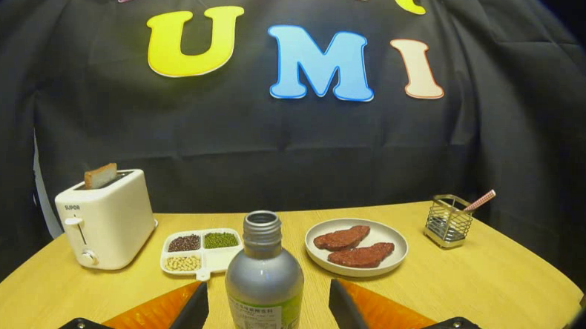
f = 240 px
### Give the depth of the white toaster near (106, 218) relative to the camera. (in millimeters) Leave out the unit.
286

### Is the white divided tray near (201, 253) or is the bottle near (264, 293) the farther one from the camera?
white divided tray

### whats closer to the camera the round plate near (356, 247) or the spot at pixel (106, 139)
round plate near (356, 247)

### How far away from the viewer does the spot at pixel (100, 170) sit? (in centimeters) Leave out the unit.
35.6

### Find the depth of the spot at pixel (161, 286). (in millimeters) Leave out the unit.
290

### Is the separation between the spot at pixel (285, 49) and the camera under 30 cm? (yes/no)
no

